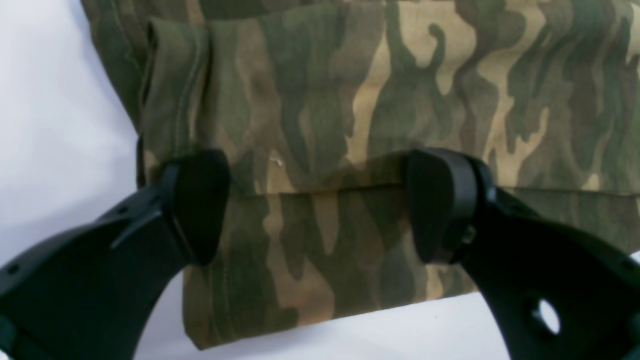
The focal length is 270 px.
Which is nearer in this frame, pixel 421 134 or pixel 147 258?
pixel 147 258

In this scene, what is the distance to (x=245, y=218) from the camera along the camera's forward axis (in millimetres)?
104

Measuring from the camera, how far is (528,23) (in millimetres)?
114

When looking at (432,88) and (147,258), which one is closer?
(147,258)

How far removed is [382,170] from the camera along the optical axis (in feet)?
0.350

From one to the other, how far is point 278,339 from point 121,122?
13.2 centimetres

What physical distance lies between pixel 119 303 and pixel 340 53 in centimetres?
10.3

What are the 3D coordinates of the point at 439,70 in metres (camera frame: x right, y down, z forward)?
(0.050, -0.049, 0.118)

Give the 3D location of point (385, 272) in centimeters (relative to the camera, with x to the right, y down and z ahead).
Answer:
(2.4, 3.6, 10.8)

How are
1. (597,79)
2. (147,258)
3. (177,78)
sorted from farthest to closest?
(597,79), (177,78), (147,258)

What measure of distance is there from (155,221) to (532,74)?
0.162 m

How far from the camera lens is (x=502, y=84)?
0.125 m

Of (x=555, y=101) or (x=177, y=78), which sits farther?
(x=555, y=101)

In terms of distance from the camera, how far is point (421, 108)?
0.113 m

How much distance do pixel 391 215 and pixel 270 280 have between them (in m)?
0.054

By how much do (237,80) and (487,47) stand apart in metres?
0.106

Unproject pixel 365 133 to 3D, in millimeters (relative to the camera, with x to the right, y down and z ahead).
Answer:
(16, -20, 111)

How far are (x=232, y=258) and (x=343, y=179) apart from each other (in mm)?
53

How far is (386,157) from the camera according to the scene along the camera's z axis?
110mm

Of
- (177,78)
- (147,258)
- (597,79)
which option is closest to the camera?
(147,258)

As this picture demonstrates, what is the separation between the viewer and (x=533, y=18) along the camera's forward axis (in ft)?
0.374

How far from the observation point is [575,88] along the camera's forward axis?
128 millimetres

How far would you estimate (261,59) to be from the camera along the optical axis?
10.6cm
